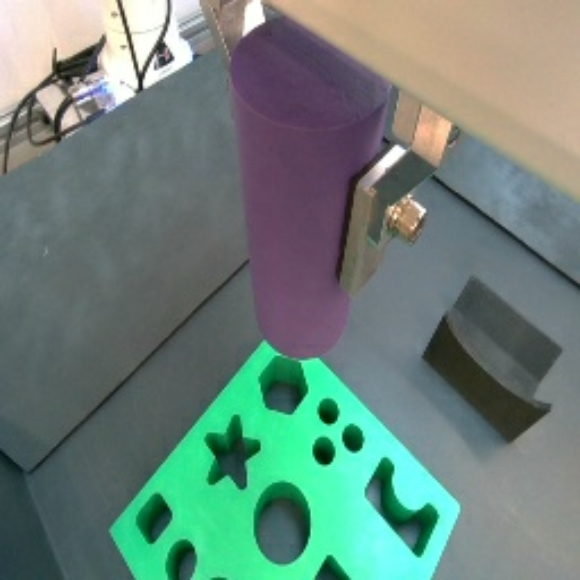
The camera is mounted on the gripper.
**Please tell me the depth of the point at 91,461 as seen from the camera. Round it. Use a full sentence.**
The distance between the lens and the point at 91,461 is 39 centimetres.

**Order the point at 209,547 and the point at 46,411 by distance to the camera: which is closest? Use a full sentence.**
Of the point at 209,547 and the point at 46,411, the shallower in depth is the point at 209,547.

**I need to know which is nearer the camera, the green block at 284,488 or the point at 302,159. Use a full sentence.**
Between the green block at 284,488 and the point at 302,159, the one closer to the camera is the point at 302,159.

